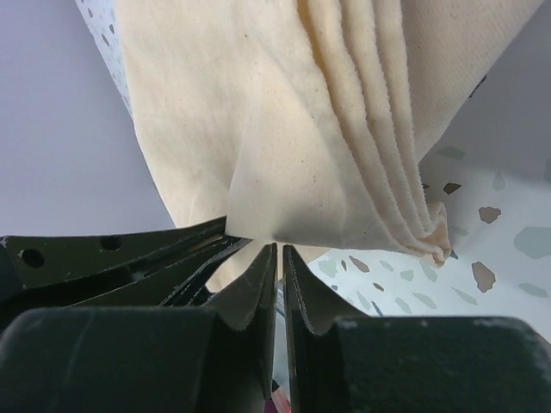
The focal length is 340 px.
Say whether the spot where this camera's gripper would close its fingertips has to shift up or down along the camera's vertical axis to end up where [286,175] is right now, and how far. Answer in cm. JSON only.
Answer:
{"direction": "up", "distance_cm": 3.1}

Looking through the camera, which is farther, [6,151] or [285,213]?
[6,151]

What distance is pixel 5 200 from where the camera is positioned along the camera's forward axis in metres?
0.592

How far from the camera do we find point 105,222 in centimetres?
71.7

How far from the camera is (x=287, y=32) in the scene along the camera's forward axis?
9.3cm

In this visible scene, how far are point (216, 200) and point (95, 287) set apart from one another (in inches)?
3.90

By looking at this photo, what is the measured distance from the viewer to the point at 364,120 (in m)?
0.097

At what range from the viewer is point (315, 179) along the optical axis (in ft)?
0.379

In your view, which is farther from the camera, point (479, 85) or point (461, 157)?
point (461, 157)

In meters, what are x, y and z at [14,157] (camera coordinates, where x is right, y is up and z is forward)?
(-0.461, 0.094, 0.575)

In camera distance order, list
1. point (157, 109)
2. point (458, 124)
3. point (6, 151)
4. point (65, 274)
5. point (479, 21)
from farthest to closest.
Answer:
point (6, 151)
point (157, 109)
point (458, 124)
point (65, 274)
point (479, 21)

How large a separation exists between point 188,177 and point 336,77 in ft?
0.530

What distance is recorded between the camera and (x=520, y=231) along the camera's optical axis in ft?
0.491

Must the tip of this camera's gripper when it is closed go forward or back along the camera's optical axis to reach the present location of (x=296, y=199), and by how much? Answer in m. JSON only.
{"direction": "back", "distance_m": 0.024}

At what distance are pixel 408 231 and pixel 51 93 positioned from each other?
668 millimetres

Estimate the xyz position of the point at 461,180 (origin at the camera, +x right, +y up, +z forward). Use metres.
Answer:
(0.085, 0.015, 0.159)

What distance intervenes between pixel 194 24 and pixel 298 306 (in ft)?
0.463

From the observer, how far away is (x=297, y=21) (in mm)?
91

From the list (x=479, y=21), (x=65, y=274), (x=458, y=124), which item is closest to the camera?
(x=479, y=21)

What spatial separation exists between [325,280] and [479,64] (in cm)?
26.5

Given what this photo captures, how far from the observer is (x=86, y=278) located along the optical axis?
0.133 meters

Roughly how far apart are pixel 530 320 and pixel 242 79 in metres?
0.186

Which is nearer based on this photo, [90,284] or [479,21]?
[479,21]

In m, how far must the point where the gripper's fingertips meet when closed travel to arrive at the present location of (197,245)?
0.051

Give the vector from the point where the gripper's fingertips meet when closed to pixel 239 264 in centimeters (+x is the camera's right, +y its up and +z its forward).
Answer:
(-2.6, -1.6, 6.8)

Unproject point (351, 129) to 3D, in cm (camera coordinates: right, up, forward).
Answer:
(2.0, 2.4, 9.8)

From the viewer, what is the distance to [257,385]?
0.205 feet
